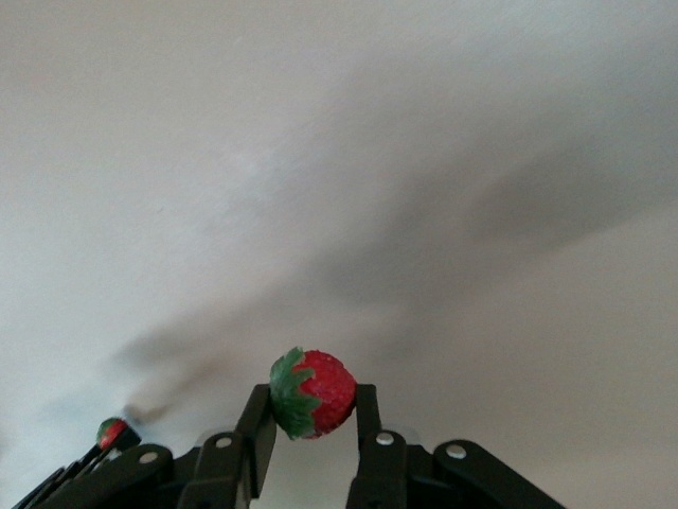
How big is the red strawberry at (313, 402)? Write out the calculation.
Real size ≈ 2.9 cm
Edge pixels: (313, 350), (313, 437)
Size in the image = 437 − 350 = 87 px
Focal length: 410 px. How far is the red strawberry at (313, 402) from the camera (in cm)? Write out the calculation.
Distance = focal length × real size / size in the image = 410 × 2.9 / 87 = 13.7 cm
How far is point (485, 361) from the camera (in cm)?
25.7
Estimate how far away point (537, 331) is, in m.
0.237
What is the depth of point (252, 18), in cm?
20.6
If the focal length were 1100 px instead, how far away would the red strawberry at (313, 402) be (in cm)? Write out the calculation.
Distance = focal length × real size / size in the image = 1100 × 2.9 / 87 = 36.7 cm
